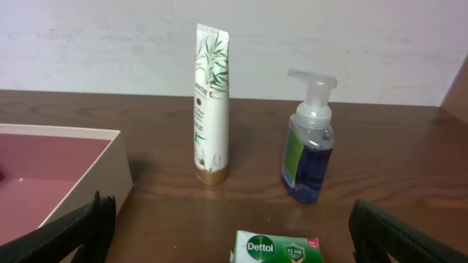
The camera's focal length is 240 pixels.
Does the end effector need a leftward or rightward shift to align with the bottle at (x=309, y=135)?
right

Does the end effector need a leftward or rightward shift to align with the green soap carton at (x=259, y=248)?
right

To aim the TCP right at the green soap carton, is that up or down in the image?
down

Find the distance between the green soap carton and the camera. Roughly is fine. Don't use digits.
twenty-three centimetres

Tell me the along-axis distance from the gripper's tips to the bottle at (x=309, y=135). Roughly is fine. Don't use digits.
eighteen centimetres

